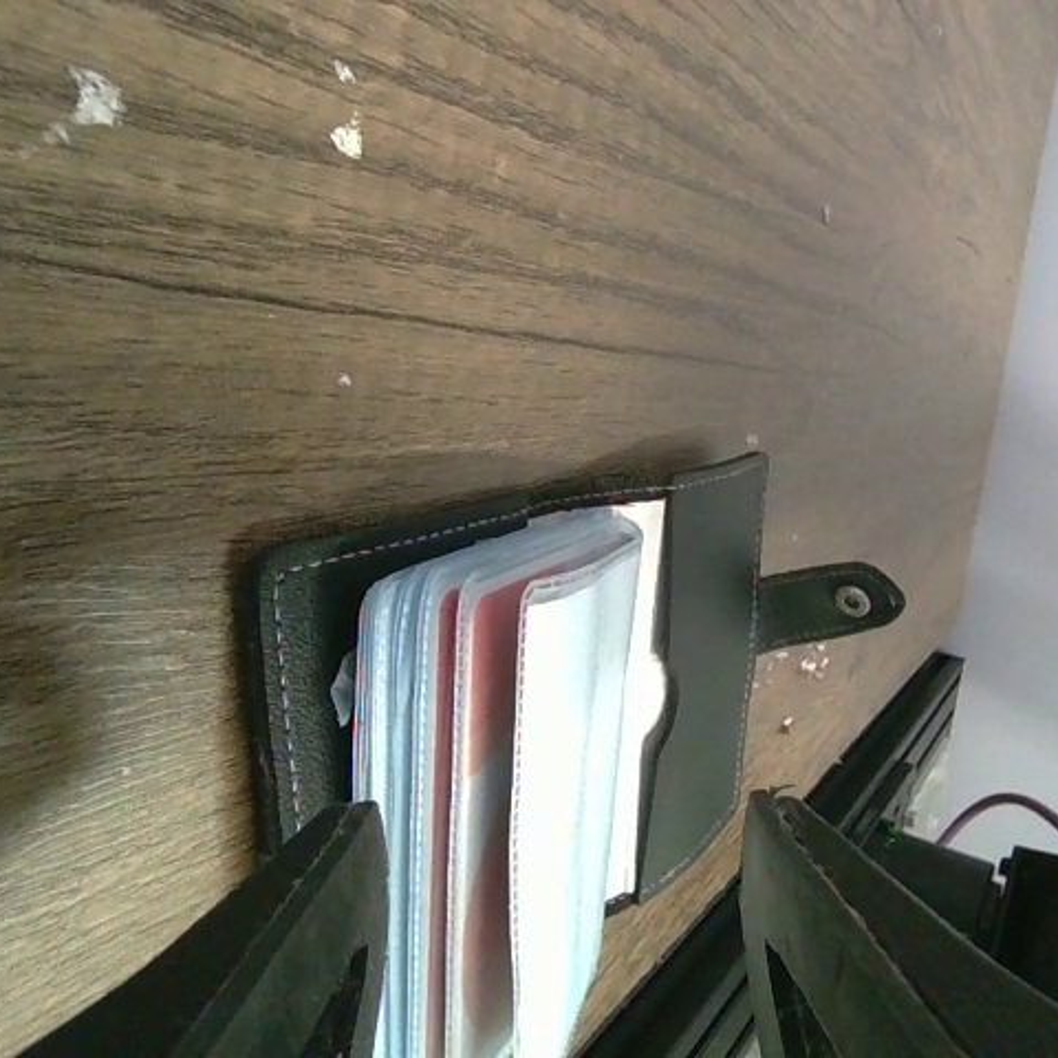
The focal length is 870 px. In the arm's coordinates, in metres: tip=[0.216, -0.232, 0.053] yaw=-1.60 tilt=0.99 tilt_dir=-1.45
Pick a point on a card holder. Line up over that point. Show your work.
Card holder: at (303, 589)
Spot straight below the gripper: (313, 744)
Offset right in the image ≈ 0.001 m
Offset up in the image ≈ 0.022 m
Image right, in the arm's axes = (cos(yaw), sin(yaw)) = (cos(-1.60), sin(-1.60)) = (-0.029, -1.000)
Image up, in the arm's axes = (-sin(yaw), cos(yaw)) = (1.000, -0.029)
Move = offset right × image right + offset up × image up = 0.001 × (-0.029, -1.000) + 0.022 × (1.000, -0.029) = (0.022, -0.002) m
Goal = tip + move = (0.216, -0.232) + (0.022, -0.002) = (0.238, -0.234) m
Distance to move = √(0.022² + (-0.002)²) = 0.022 m
Lined up before moving (within 0.02 m)? 0.022 ≥ 0.02, so no
